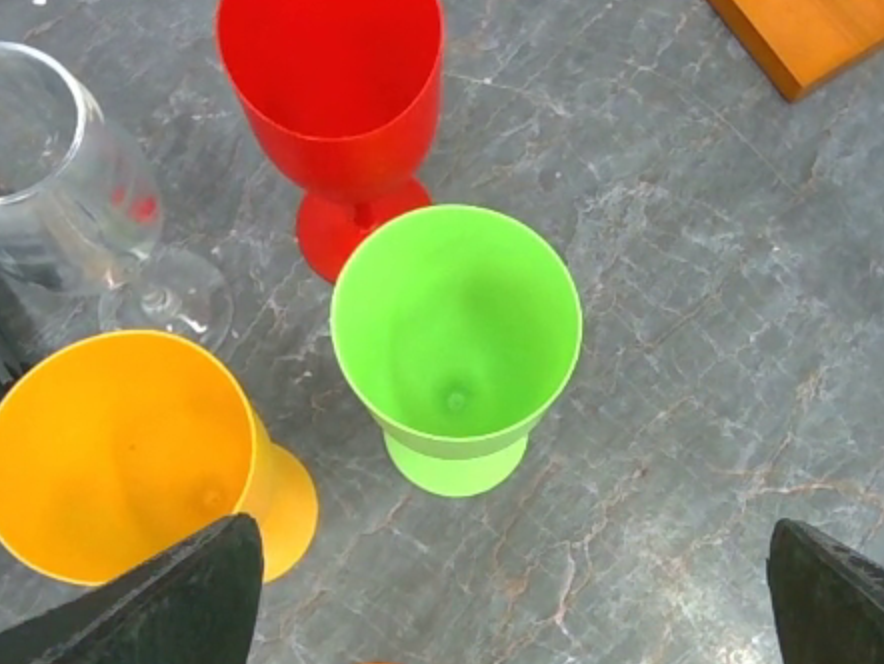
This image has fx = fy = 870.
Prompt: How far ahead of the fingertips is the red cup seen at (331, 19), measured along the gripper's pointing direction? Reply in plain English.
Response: The fingertips would draw even with the red cup seen at (331, 19) after a forward move of 10.6 inches.

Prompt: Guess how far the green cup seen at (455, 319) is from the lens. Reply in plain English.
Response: Measured from the camera, the green cup seen at (455, 319) is 14.3 inches away.

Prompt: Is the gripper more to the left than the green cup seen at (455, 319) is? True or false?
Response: False

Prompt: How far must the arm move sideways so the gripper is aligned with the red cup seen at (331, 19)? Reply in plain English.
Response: The left-right offset of the red cup seen at (331, 19) with respect to the end effector is 3.0 inches to the left.

